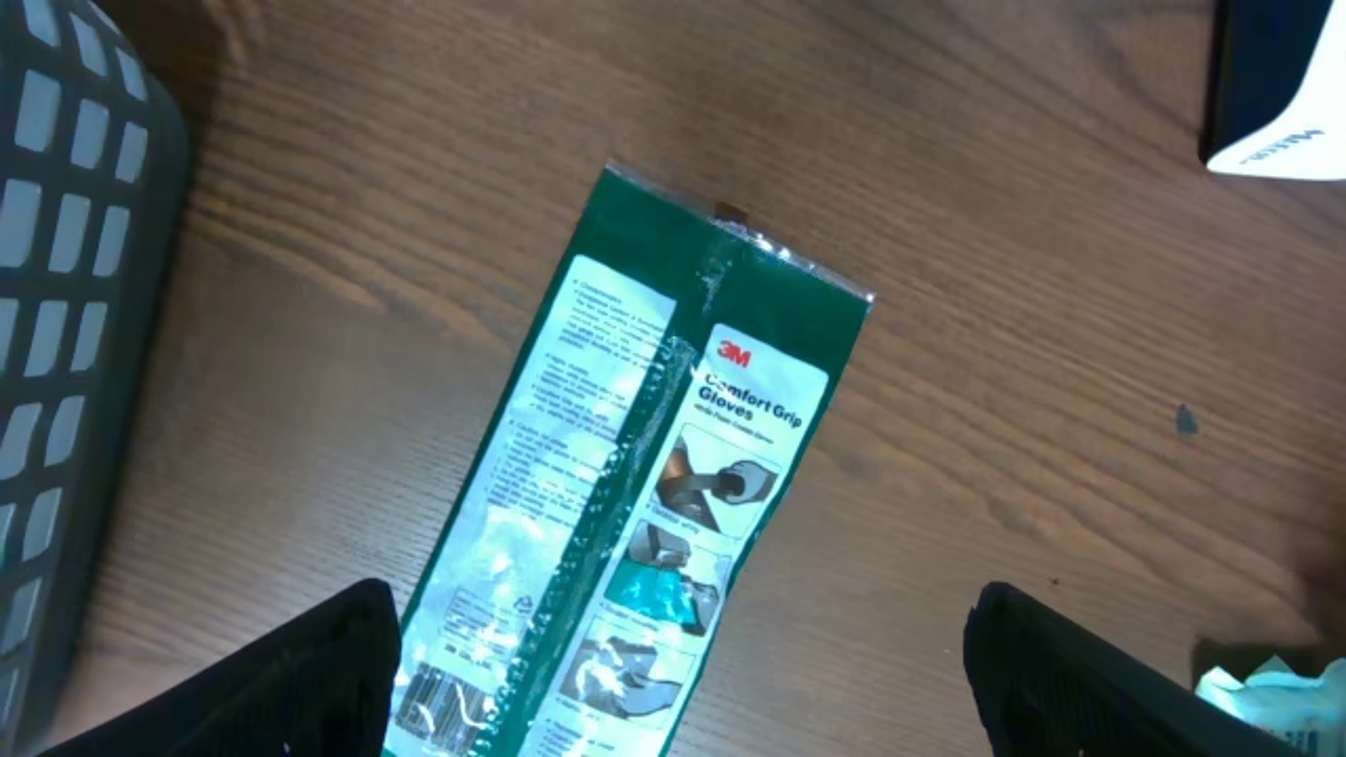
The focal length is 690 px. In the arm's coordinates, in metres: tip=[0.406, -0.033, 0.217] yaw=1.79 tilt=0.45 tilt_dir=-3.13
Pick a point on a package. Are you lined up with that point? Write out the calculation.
Package: at (684, 356)
Where the gripper would land: (628, 445)
Error right in the image ≈ 0.024 m
Error up in the image ≈ 0.040 m
Image right, in the arm's axes = (cos(yaw), sin(yaw)) = (cos(1.79), sin(1.79)) = (-0.217, 0.976)
Image up, in the arm's axes = (-sin(yaw), cos(yaw)) = (-0.976, -0.217)
Move = error right × image right + error up × image up = 0.024 × (-0.217, 0.976) + 0.040 × (-0.976, -0.217) = (-0.044, 0.015) m
Target = tip + move = (0.406, -0.033) + (-0.044, 0.015) = (0.362, -0.018) m
Distance to move = √((-0.044)² + 0.015²) = 0.046 m
Lined up (within 0.02 m)? 0.046 ≥ 0.02, so no
